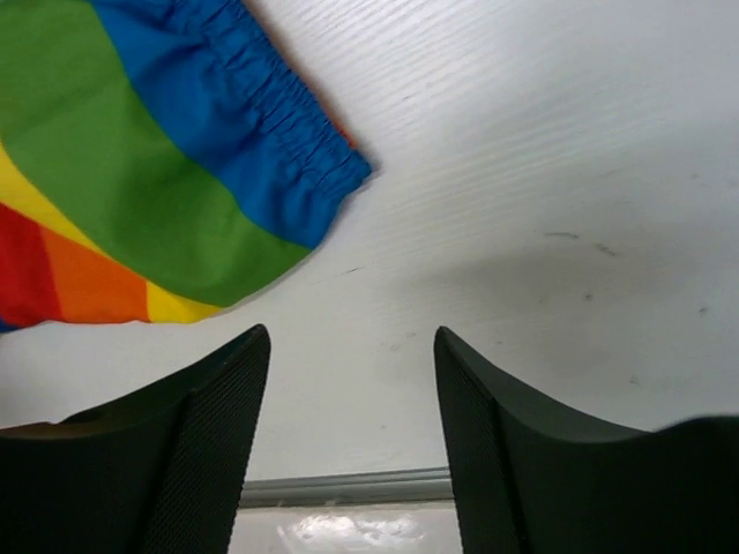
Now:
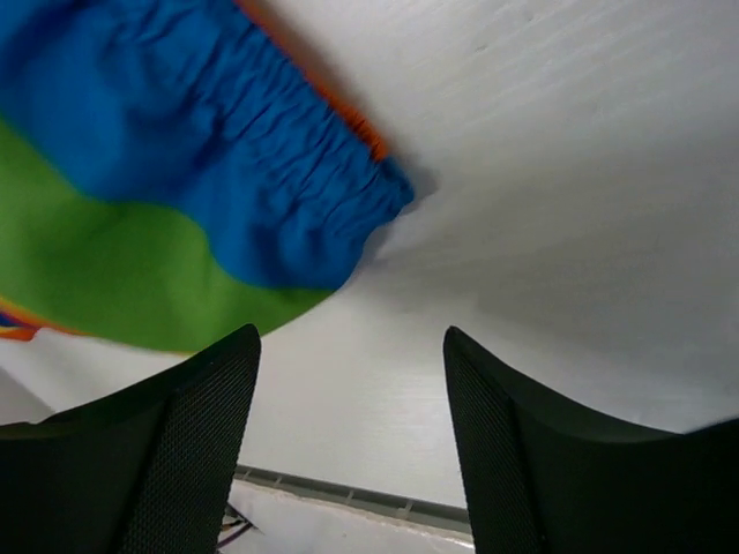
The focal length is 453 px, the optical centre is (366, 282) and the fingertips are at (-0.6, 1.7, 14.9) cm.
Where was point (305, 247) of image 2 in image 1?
[301, 204]
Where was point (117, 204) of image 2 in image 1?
[190, 161]
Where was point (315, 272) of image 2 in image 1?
[303, 230]
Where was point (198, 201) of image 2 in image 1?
[232, 174]
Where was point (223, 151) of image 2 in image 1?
[258, 140]
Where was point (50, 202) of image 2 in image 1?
[155, 148]
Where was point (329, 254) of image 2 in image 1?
[315, 212]
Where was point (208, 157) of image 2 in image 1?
[247, 144]
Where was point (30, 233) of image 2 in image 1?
[134, 165]
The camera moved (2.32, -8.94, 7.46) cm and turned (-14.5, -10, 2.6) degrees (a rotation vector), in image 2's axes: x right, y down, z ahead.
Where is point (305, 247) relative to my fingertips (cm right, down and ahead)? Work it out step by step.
Match in image 1: (301, 204)
Lens distortion: small
Corrected for the turn = (301, 204) rotated by (14.5, 10, -2.6) degrees = (372, 81)
Disparity in y = 81 − 247 = -166 px
Pixels from centre = 81 − 282 = -201 px
Depth = (focal length × move down − pixels from centre × move ahead) ÷ disparity = (453 × (-8.94) − (-201) × 7.46) ÷ (-166) = (-4049.82 − (-1499.46)) ÷ (-166) = -2550.36 ÷ (-166) = 15.4 cm
Right of the camera = (x − centre x) × depth ÷ focal length = (305 − 366) × 15.4 ÷ 453 = -2.1 cm
Down from the camera = (y − centre y) × depth ÷ focal length = (247 − 282) × 15.4 ÷ 453 = -1.2 cm
Offset = (right, down, depth) − fingertips = (-2.1, -1.2, 15.4) − (-0.6, 1.7, 14.9) = (-1.5, -2.9, 0.5) cm
Between the fingers? no
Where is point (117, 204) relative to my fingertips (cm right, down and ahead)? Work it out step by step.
Match in image 1: (190, 161)
Lens distortion: small
Corrected for the turn = (190, 161) rotated by (14.5, 10, -2.6) degrees = (255, 44)
Disparity in y = 44 − 204 = -160 px
Pixels from centre = 44 − 282 = -238 px
Depth = (focal length × move down − pixels from centre × move ahead) ÷ disparity = (453 × (-8.94) − (-238) × 7.46) ÷ (-160) = (-4049.82 − (-1775.48)) ÷ (-160) = -2274.34 ÷ (-160) = 14.2 cm
Right of the camera = (x − centre x) × depth ÷ focal length = (117 − 366) × 14.2 ÷ 453 = -7.8 cm
Down from the camera = (y − centre y) × depth ÷ focal length = (204 − 282) × 14.2 ÷ 453 = -2.4 cm
Offset = (right, down, depth) − fingertips = (-7.8, -2.4, 14.2) − (-0.6, 1.7, 14.9) = (-7.2, -4.1, -0.7) cm
Between the fingers? no
